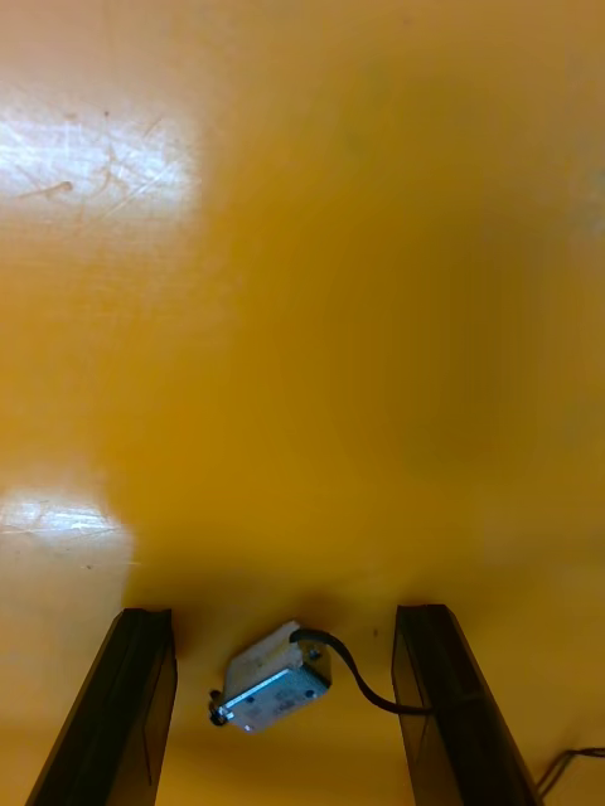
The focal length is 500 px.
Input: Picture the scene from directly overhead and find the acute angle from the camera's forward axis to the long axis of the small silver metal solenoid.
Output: 56°
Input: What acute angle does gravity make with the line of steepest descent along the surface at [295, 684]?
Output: 87°
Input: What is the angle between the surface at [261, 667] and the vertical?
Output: 6°
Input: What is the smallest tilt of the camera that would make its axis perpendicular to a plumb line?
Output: 67°
